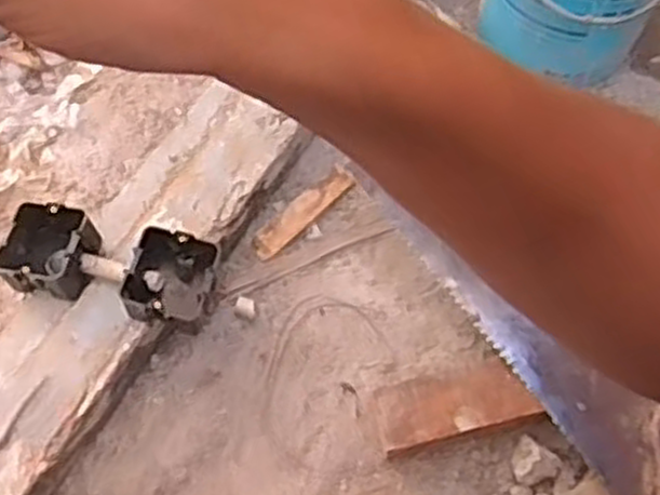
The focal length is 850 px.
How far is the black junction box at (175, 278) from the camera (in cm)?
71.4
